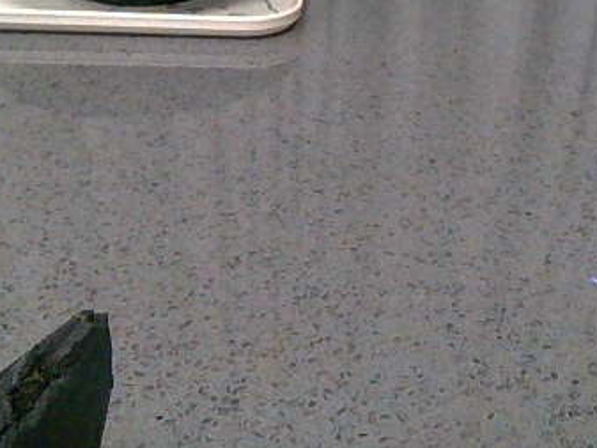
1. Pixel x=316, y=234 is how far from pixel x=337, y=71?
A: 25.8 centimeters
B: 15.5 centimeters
B
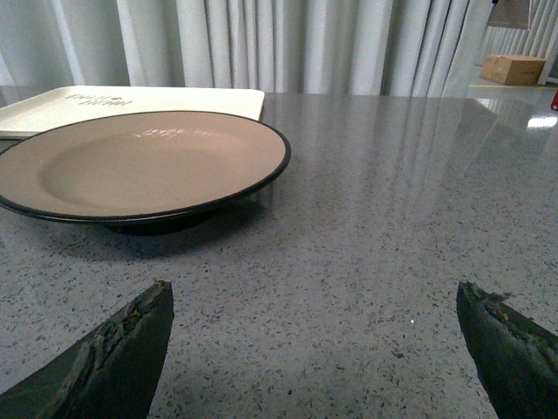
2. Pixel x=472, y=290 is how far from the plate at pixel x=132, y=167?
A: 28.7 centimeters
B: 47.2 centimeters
A
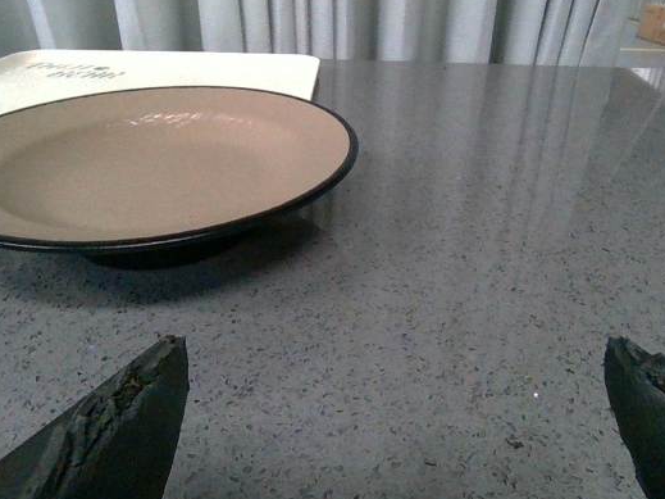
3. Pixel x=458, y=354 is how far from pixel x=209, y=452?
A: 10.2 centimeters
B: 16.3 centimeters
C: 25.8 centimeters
A
